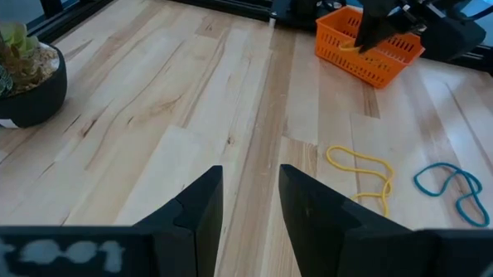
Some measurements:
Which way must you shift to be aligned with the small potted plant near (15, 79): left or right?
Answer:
Left.
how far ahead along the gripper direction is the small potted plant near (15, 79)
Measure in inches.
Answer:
~5.7 inches.
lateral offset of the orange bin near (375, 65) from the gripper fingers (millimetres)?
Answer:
206 millimetres to the right.
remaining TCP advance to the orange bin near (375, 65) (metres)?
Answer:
~0.310 metres.
